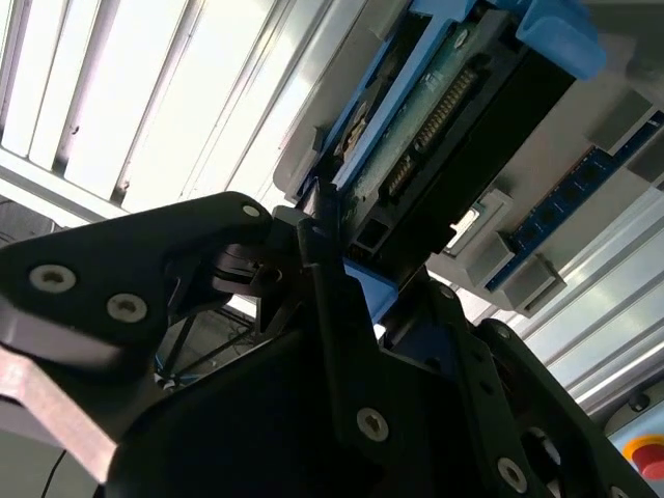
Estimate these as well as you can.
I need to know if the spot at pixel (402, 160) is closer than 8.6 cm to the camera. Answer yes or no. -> no
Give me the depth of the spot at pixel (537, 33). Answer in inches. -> 3.3 in or so.
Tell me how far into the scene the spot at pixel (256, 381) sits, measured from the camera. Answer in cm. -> 7.1 cm or so.
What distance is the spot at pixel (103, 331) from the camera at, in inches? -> 2.5 in.
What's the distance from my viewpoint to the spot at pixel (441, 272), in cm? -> Looks like 29.1 cm.
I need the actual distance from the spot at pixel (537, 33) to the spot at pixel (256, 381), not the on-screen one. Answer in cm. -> Somewhere around 8.7 cm.
